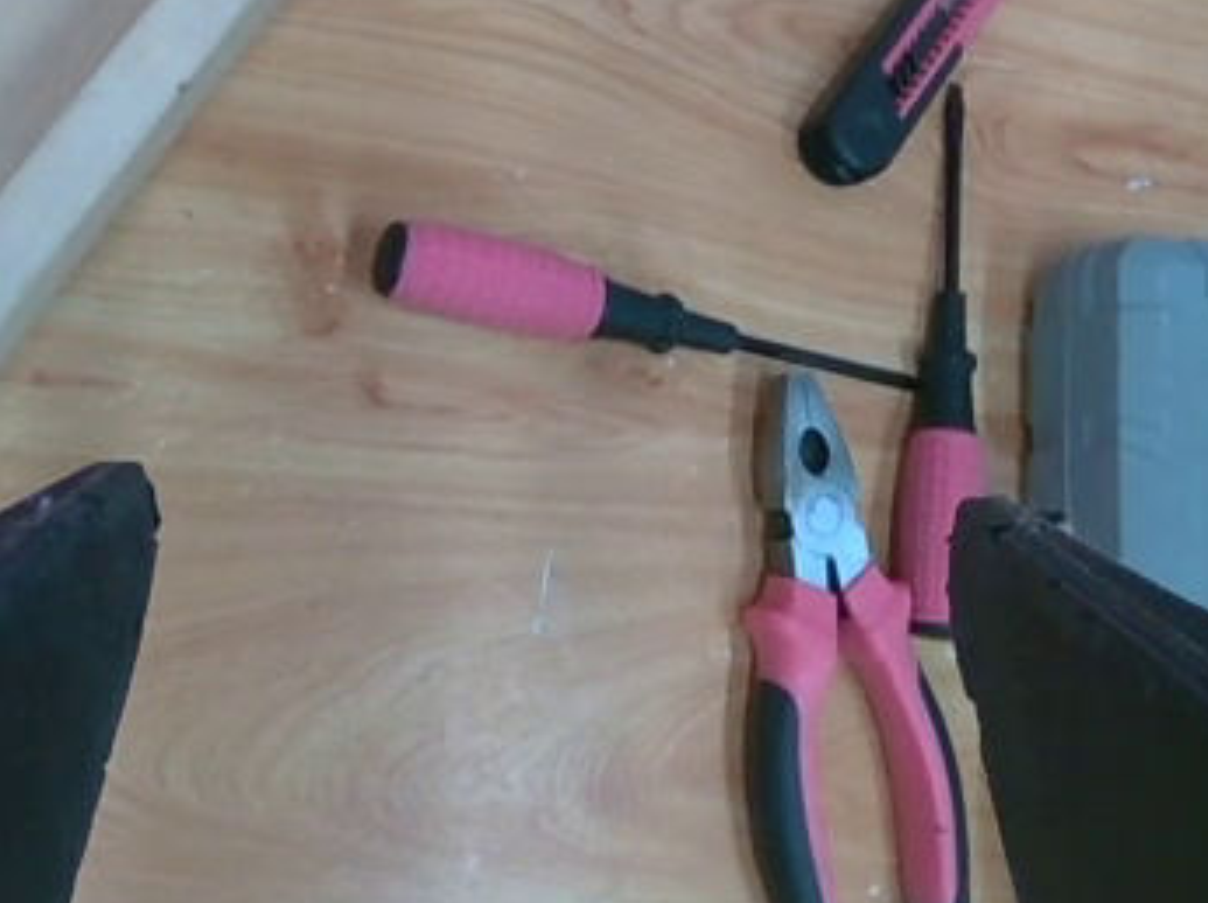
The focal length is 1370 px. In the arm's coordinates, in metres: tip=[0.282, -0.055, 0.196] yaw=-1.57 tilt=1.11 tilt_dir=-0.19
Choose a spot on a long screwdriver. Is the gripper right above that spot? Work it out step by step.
Long screwdriver: pixel (439, 271)
Where the gripper would land: (272, 565)
Gap right in the picture ~ 0.031 m
Gap up in the picture ~ 0.068 m
Picture right, in the arm's axes = (cos(yaw), sin(yaw)) = (cos(-1.57), sin(-1.57)) = (0.001, -1.000)
Picture up, in the arm's axes = (-sin(yaw), cos(yaw)) = (1.000, 0.001)
Move = gap right * picture right + gap up * picture up = 0.031 * (0.001, -1.000) + 0.068 * (1.000, 0.001) = (0.068, -0.031) m
Target = tip + move = (0.282, -0.055) + (0.068, -0.031) = (0.350, -0.086) m
Distance to move = sqrt(0.068**2 + (-0.031)**2) = 0.075 m
Lined up (within 0.02 m)? 0.075 >= 0.02, so no
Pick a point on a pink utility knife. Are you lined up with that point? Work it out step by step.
Pink utility knife: pixel (898, 71)
Where the gripper would land: (272, 565)
Gap right in the picture ~ 0.162 m
Gap up in the picture ~ 0.142 m
Picture right, in the arm's axes = (cos(yaw), sin(yaw)) = (cos(-1.57), sin(-1.57)) = (0.001, -1.000)
Picture up, in the arm's axes = (-sin(yaw), cos(yaw)) = (1.000, 0.001)
Move = gap right * picture right + gap up * picture up = 0.162 * (0.001, -1.000) + 0.142 * (1.000, 0.001) = (0.142, -0.162) m
Target = tip + move = (0.282, -0.055) + (0.142, -0.162) = (0.424, -0.217) m
Distance to move = sqrt(0.142**2 + (-0.162)**2) = 0.215 m
Lined up (within 0.02 m)? 0.215 >= 0.02, so no
